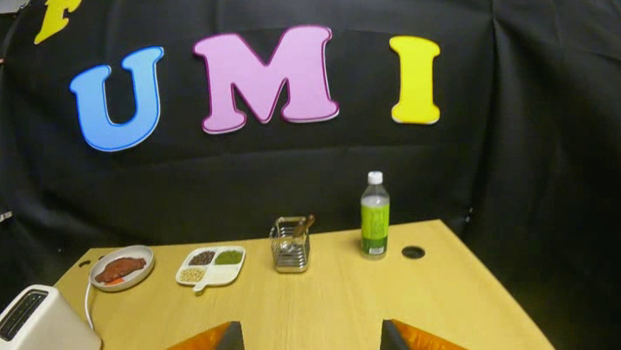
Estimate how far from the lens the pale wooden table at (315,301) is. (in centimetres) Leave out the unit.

47.2

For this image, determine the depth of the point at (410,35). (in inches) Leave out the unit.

26.7

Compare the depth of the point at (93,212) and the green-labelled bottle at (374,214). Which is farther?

point at (93,212)

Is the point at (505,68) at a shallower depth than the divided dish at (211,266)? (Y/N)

N

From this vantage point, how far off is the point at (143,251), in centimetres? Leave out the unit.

68.1

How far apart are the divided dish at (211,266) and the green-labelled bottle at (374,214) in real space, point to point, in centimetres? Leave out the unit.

39.3

